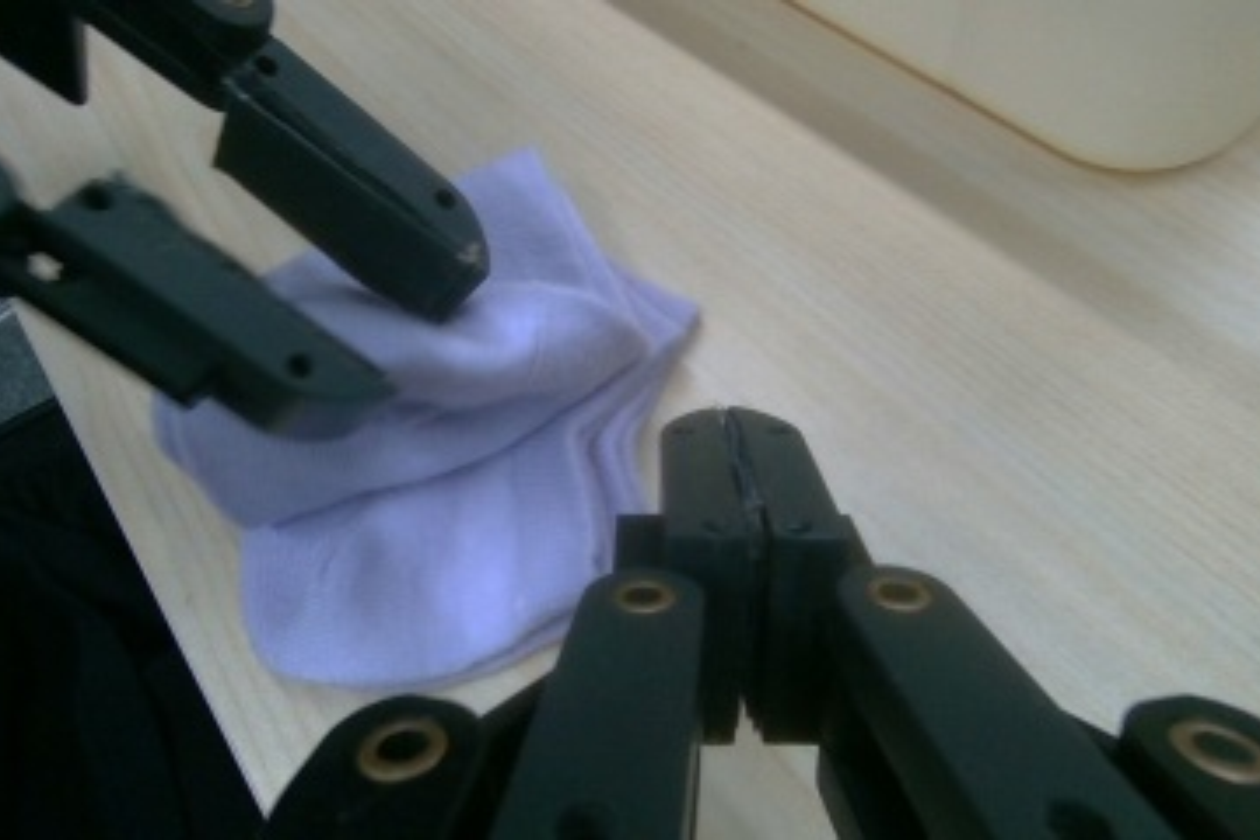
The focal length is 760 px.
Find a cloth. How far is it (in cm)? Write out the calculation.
Position in the image: (425, 523)
Edges: (242, 539), (694, 317)
Size in the image = sqrt((694 - 242)^2 + (539 - 317)^2) = 504 px
True size: about 10.4 cm
Distance = focal length * true size / size in the image = 760 * 10.4 / 504 = 15.7 cm
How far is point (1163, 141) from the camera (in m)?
0.15
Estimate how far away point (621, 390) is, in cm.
15.5
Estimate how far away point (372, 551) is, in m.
0.15
